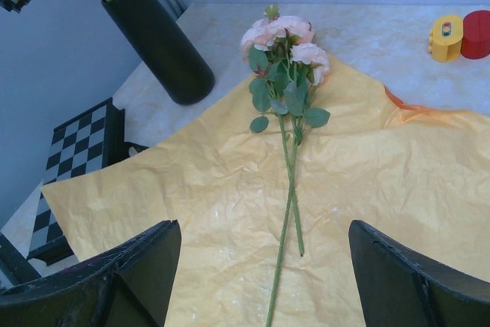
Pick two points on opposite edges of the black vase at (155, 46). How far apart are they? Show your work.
True size ~ 8.3 cm
Edge pixels: (141, 58), (179, 28)
Size in the image = sqrt((179 - 141)**2 + (58 - 28)**2) = 48 px
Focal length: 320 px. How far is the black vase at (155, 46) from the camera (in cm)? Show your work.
Depth = focal length * true size / size in the image = 320 * 8.3 / 48 = 55.3 cm
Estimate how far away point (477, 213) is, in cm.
35.0
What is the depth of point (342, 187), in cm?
42.3
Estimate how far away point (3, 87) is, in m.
0.638
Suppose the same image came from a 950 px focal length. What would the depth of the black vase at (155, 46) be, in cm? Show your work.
Depth = focal length * true size / size in the image = 950 * 8.3 / 48 = 164.3 cm
